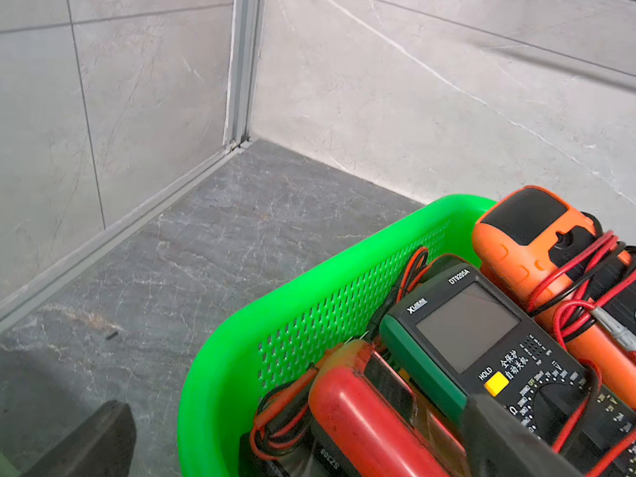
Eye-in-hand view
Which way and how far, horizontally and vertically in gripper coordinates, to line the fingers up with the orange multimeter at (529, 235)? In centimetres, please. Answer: Aligning the claw with the orange multimeter at (529, 235) in the gripper's frame takes 16 cm right and 3 cm down.
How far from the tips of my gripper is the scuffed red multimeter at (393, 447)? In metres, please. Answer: Around 0.09 m, I'd say.
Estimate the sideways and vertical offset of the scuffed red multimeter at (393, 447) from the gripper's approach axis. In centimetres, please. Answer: Move the gripper 4 cm right and 7 cm down.
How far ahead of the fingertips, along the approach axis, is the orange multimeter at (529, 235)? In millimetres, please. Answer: It's 149 mm.
